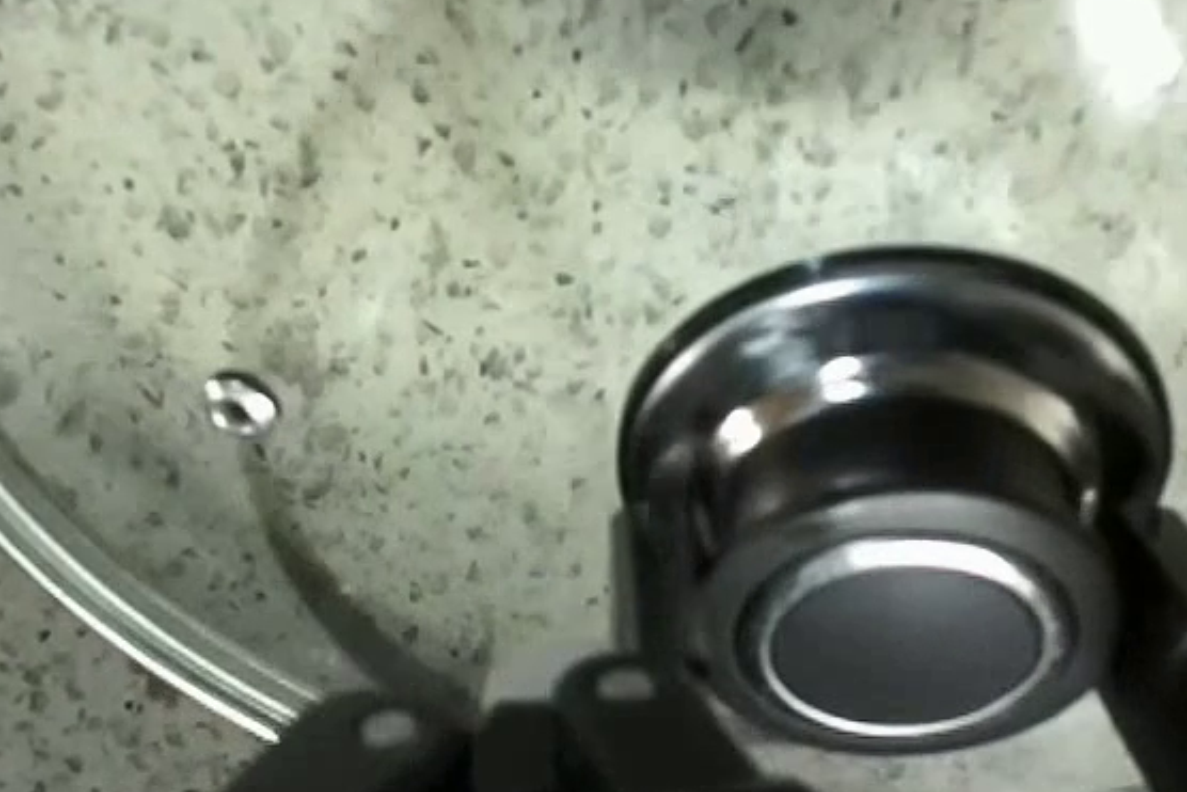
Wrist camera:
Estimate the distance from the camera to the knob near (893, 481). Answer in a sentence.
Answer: The knob near (893, 481) sits about 15.1 centimeters away.
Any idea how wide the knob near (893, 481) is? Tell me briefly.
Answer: Just about 5.4 centimeters.
